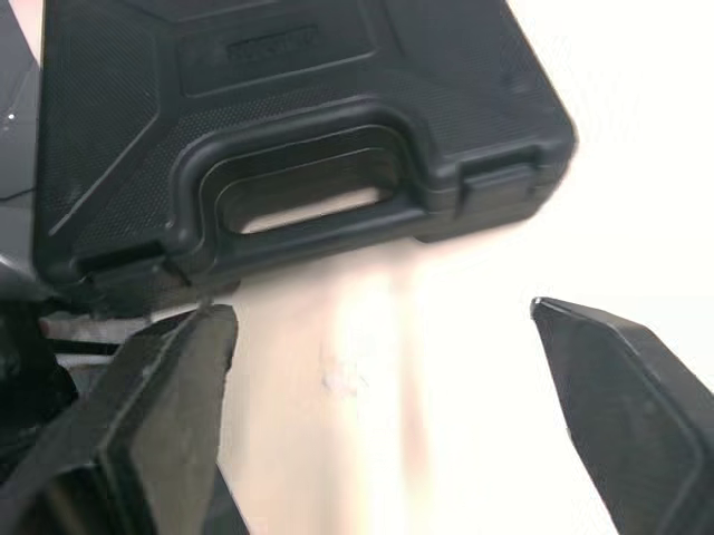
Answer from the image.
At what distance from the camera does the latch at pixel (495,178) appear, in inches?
7.0
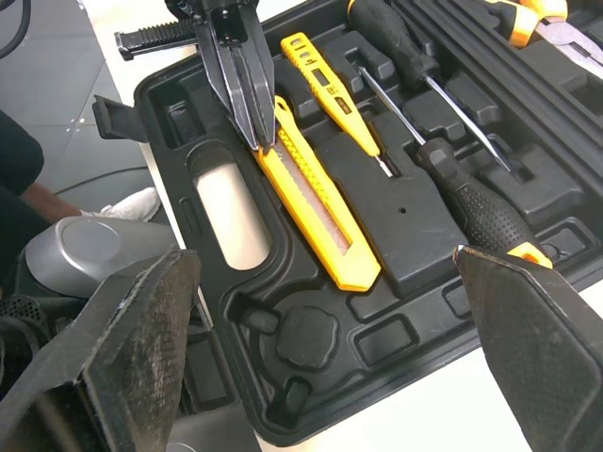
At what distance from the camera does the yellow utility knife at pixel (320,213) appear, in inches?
7.5
